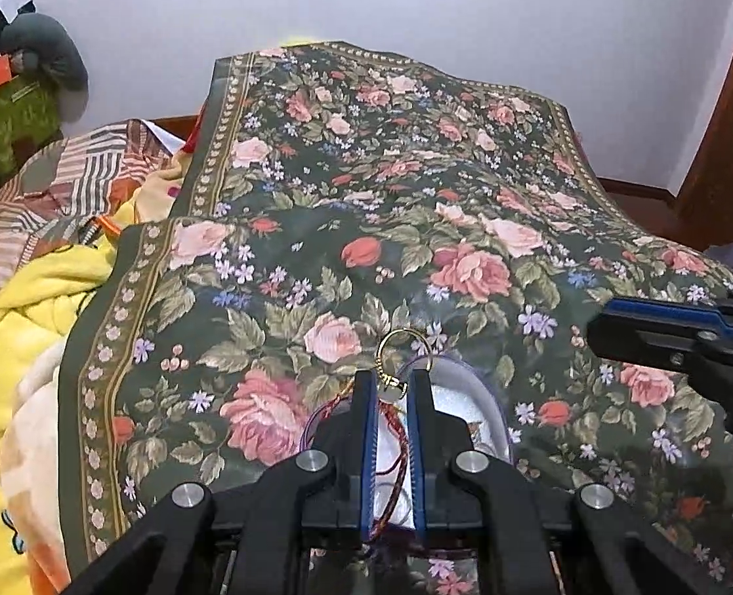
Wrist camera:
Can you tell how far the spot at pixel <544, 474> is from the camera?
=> Approximately 7.6 in
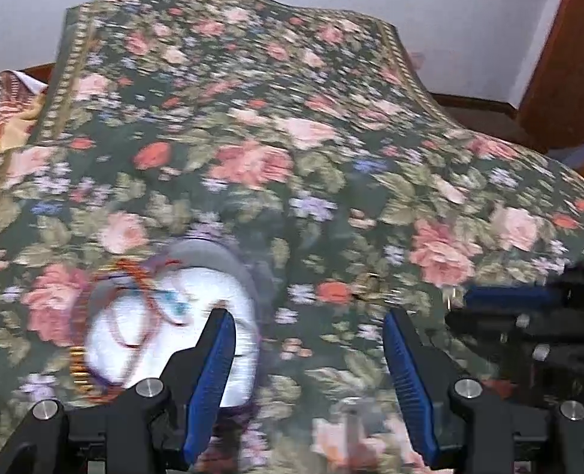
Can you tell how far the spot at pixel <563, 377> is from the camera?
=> Approximately 3.9 in
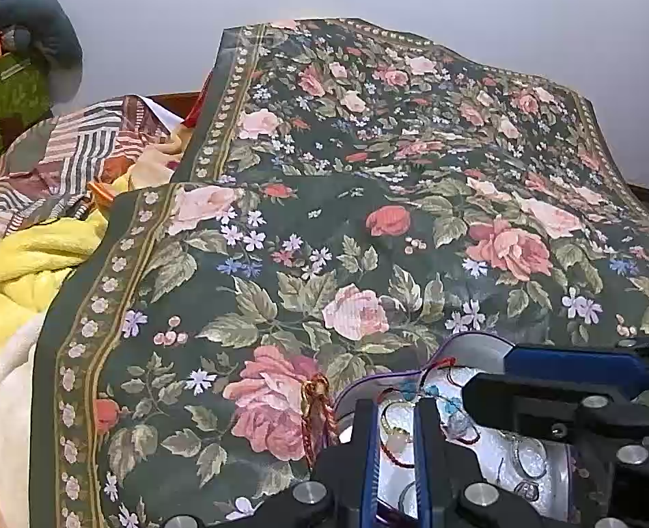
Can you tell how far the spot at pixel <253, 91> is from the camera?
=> Approximately 21.0 in
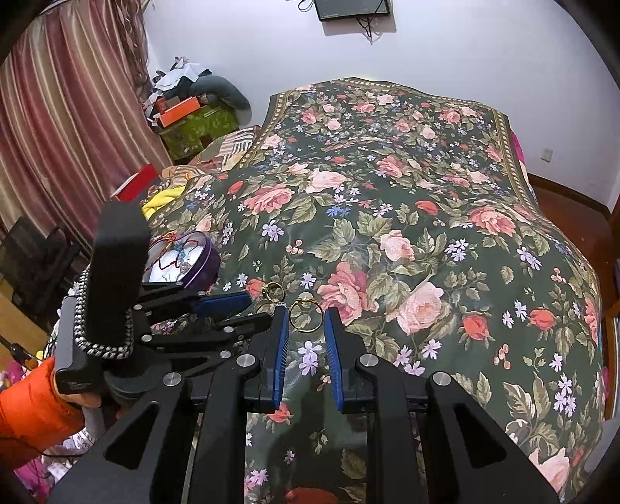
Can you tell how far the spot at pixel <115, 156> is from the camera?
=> Approximately 50.3 in
